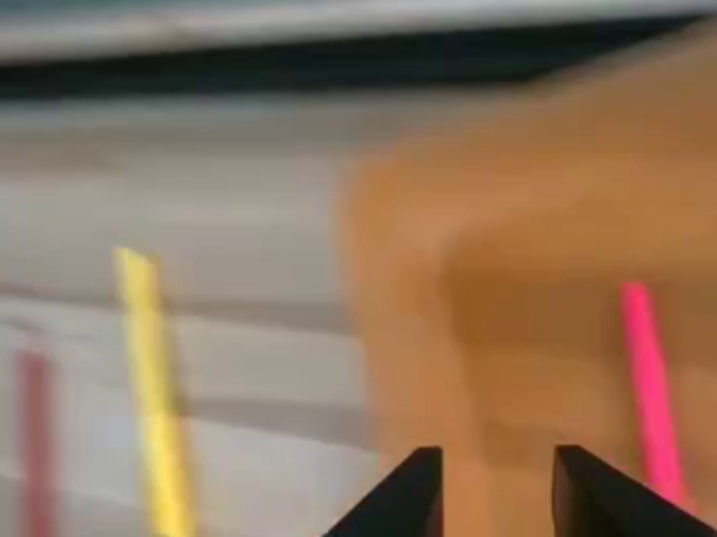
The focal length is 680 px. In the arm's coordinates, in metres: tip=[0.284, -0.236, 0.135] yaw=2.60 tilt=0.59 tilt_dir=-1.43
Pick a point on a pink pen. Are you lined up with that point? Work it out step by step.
Pink pen: pixel (651, 389)
Spot straight below the gripper: (625, 442)
Error right in the picture ≈ 0.009 m
Error up in the picture ≈ 0.018 m
Picture right, in the arm's axes = (cos(yaw), sin(yaw)) = (cos(2.60), sin(2.60)) = (-0.857, 0.516)
Picture up, in the arm's axes = (-sin(yaw), cos(yaw)) = (-0.516, -0.857)
Move = error right · picture right + error up · picture up = 0.009 · (-0.857, 0.516) + 0.018 · (-0.516, -0.857) = (-0.017, -0.011) m
New position = tip + move = (0.284, -0.236) + (-0.017, -0.011) = (0.267, -0.247) m
Distance to move = √((-0.017)² + (-0.011)²) = 0.02025 m
Lined up (within 0.02 m)? 0.02025 ≥ 0.02, so no
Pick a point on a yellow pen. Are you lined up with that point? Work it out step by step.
Yellow pen: pixel (151, 400)
Spot straight below the gripper: (625, 442)
Error right in the picture ≈ -0.204 m
Error up in the picture ≈ 0.016 m
Picture right, in the arm's axes = (cos(yaw), sin(yaw)) = (cos(2.60), sin(2.60)) = (-0.857, 0.516)
Picture up, in the arm's axes = (-sin(yaw), cos(yaw)) = (-0.516, -0.857)
Move = error right · picture right + error up · picture up = -0.204 · (-0.857, 0.516) + 0.016 · (-0.516, -0.857) = (0.167, -0.119) m
New position = tip + move = (0.284, -0.236) + (0.167, -0.119) = (0.451, -0.355) m
Distance to move = √(0.167² + (-0.119)²) = 0.205 m
Lined up (within 0.02 m)? 0.205 ≥ 0.02, so no
